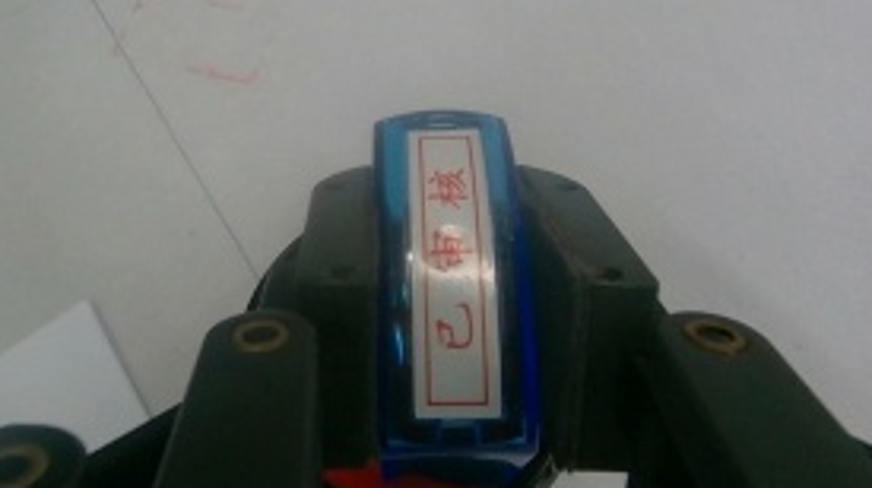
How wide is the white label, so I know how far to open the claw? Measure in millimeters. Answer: Looks like 10 millimetres.
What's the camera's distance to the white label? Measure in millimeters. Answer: The camera is 86 millimetres from the white label.
